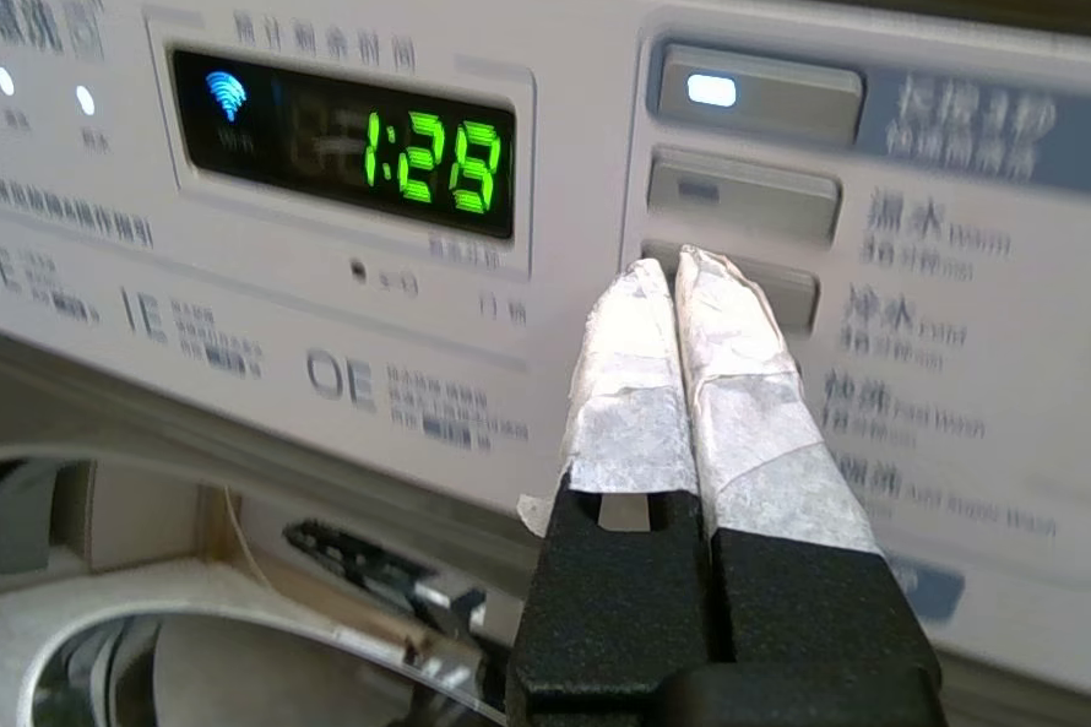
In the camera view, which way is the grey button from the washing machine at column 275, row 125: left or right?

right

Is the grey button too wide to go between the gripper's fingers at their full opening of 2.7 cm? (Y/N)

N

